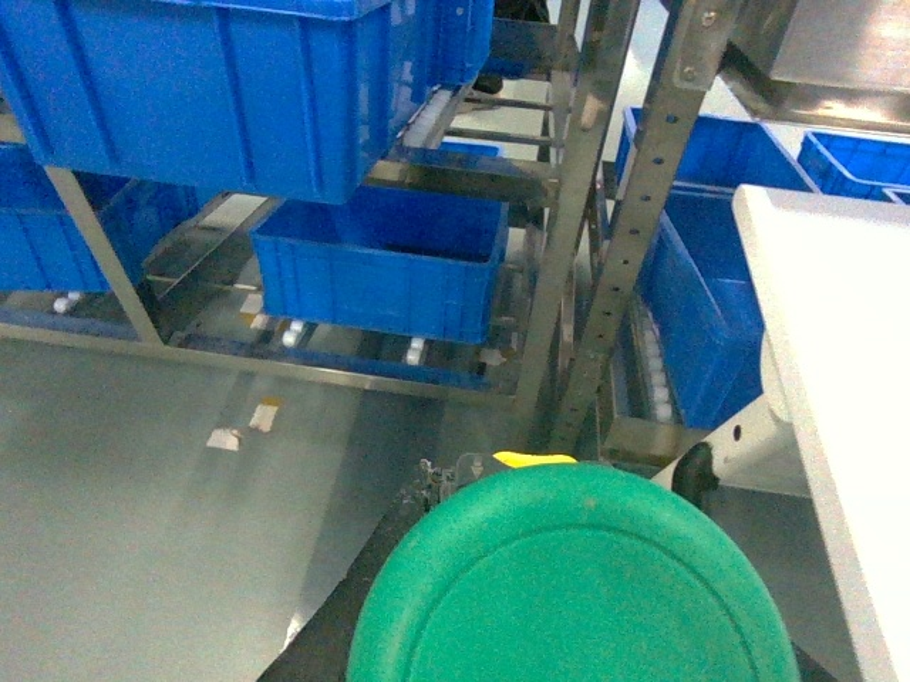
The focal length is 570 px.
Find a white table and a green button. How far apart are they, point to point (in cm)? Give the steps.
White table: at (841, 355), depth ≈ 39.7 cm
Green button: at (575, 583), depth ≈ 6.2 cm
Gap in the image plane ≈ 25.2 cm
Depth gap = 39.7 - 6.2 = 33.5 cm
Straight-line distance = sqrt(gap in the image plane^2 + depth gap^2) = sqrt(25.2^2 + 33.5^2) = 41.9 cm
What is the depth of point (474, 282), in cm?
96.0
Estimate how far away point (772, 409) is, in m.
0.52
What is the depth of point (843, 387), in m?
0.38
